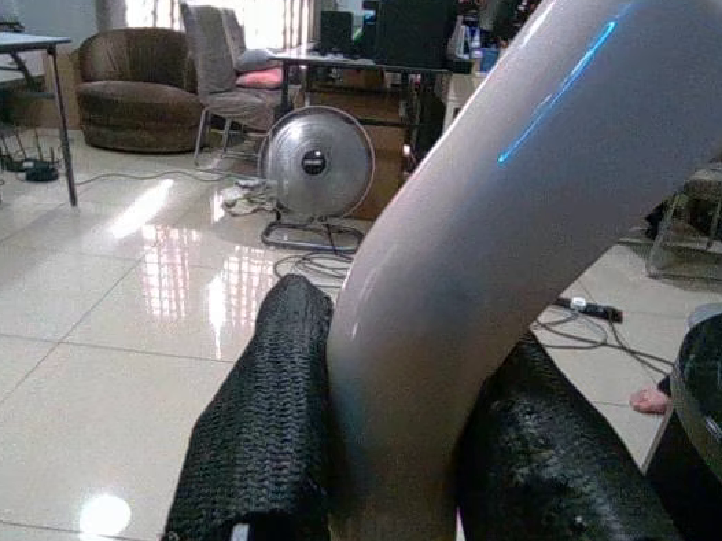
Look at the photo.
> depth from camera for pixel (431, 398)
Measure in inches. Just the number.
2.7
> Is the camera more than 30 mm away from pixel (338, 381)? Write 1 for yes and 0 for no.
1
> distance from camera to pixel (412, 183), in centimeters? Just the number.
7.1
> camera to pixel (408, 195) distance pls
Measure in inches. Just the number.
2.8
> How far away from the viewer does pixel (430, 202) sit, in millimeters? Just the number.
66
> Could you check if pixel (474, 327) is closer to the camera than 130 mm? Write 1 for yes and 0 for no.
1
